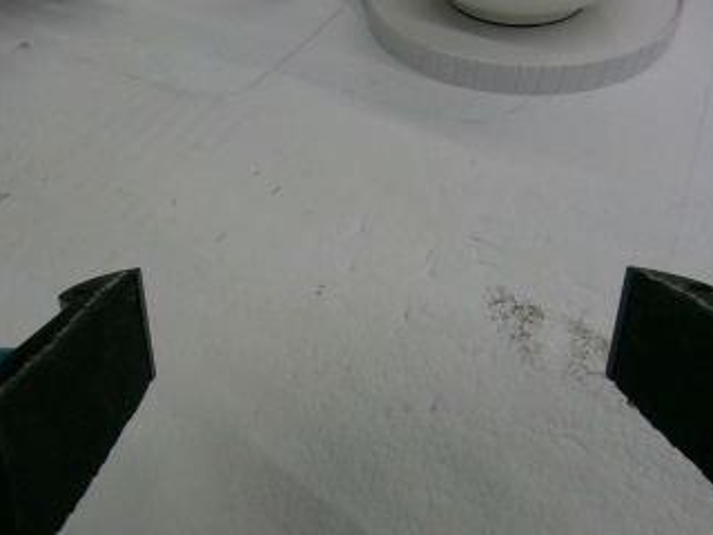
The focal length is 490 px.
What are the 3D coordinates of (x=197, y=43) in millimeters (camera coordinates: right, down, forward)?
(-95, -134, 283)

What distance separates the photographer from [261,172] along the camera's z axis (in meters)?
0.21

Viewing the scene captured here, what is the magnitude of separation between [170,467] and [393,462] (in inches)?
2.58

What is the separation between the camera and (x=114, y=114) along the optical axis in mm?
243

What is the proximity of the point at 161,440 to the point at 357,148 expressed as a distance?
0.14 metres

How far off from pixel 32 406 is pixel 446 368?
120 millimetres

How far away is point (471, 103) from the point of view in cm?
23.8

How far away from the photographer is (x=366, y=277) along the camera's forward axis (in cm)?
17.8

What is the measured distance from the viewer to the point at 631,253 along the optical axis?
18.3cm

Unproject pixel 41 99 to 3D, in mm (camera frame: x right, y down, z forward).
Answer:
(-173, -93, 254)

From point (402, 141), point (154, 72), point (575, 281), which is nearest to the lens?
point (575, 281)

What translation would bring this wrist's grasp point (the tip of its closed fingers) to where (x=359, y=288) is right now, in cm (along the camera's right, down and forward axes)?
(-0.1, 0.1, 6.3)

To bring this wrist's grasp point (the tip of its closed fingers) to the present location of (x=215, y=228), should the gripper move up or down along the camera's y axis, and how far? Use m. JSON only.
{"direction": "up", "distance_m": 0.022}

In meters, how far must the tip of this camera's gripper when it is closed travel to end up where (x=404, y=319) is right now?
0.06

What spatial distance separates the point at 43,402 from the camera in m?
0.06

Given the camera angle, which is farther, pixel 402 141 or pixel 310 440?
pixel 402 141

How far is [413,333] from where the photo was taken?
0.540 ft

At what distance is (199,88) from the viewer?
254 millimetres

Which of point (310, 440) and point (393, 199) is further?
point (393, 199)

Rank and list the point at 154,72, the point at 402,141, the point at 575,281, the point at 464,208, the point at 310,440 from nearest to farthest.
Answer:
the point at 310,440 < the point at 575,281 < the point at 464,208 < the point at 402,141 < the point at 154,72

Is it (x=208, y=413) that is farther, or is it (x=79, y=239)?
(x=79, y=239)

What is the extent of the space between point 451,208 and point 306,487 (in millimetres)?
118

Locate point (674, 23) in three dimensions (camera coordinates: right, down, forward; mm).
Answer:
(160, -124, 254)

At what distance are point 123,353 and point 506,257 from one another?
0.458 feet

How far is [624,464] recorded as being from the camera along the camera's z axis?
0.14m

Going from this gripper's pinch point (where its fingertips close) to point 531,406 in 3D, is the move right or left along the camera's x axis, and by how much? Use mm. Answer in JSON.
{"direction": "right", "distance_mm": 51}

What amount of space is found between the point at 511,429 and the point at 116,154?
0.20 m
